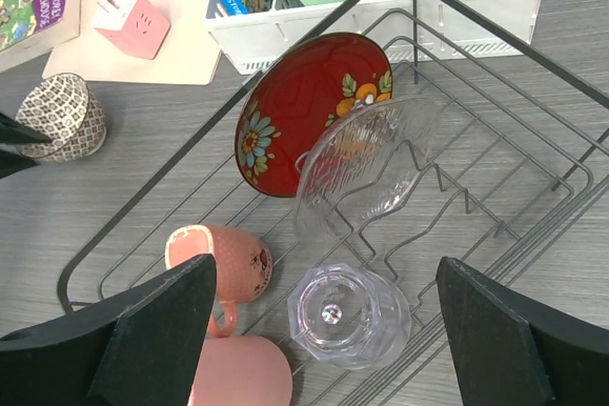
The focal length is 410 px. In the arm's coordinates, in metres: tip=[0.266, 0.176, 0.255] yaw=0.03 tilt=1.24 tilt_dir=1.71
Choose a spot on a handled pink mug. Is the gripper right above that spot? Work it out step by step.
Handled pink mug: pixel (242, 387)
Going straight down, the gripper lands at: (398, 317)
Offset right in the picture: about -0.108 m
Offset up in the picture: about -0.049 m
Picture right, in the arm's axes = (cos(yaw), sin(yaw)) = (cos(0.03), sin(0.03)) = (1.000, 0.030)
Picture up, in the arm's axes = (-sin(yaw), cos(yaw)) = (-0.030, 1.000)
Move = offset right * picture right + offset up * picture up = -0.108 * (1.000, 0.030) + (-0.049) * (-0.030, 1.000) = (-0.107, -0.052) m
Goal = tip + move = (0.266, 0.176) + (-0.107, -0.052) = (0.159, 0.124) m
Length of the move = sqrt((-0.107)^2 + (-0.052)^2) = 0.119 m
Lined up (within 0.02 m)? 0.119 >= 0.02, so no
